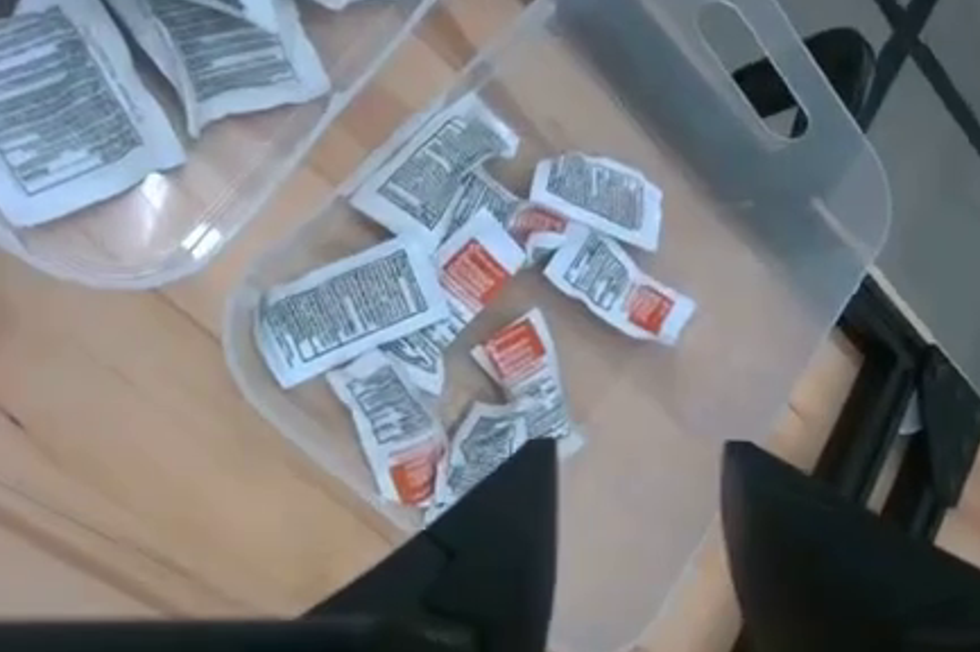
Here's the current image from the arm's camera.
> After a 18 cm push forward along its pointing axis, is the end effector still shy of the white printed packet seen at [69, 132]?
No
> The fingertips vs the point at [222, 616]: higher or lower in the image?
Higher
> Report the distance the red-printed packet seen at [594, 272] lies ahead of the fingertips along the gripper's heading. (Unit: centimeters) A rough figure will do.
17 cm
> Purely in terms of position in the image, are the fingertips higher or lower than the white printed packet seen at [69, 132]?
Lower
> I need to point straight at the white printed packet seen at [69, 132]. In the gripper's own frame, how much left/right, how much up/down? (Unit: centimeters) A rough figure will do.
Left: 15 cm, up: 4 cm
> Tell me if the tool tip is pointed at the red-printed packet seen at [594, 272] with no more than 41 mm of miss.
Yes
